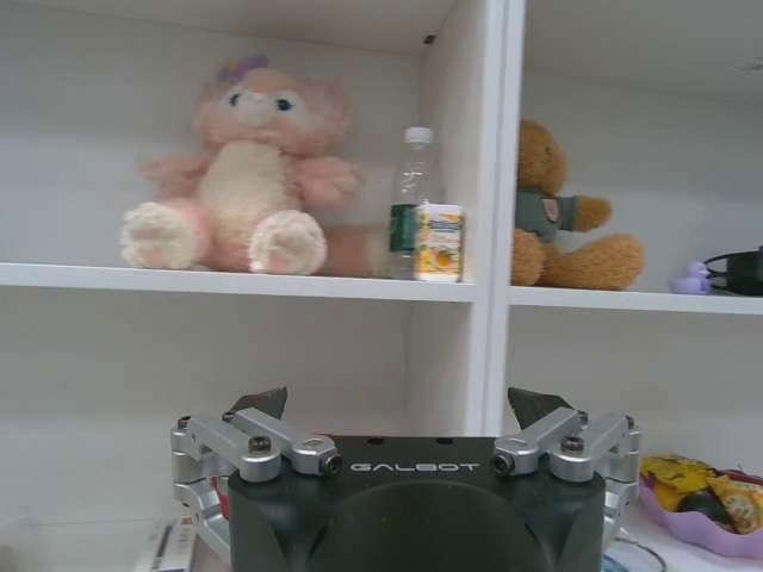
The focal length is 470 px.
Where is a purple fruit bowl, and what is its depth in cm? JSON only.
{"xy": [693, 527], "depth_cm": 61.5}
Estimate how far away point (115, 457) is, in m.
0.622
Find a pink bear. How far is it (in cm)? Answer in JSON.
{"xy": [229, 213], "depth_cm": 49.9}
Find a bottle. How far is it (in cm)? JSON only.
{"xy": [414, 181], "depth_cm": 54.2}
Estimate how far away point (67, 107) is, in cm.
59.4
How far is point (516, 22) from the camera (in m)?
0.451
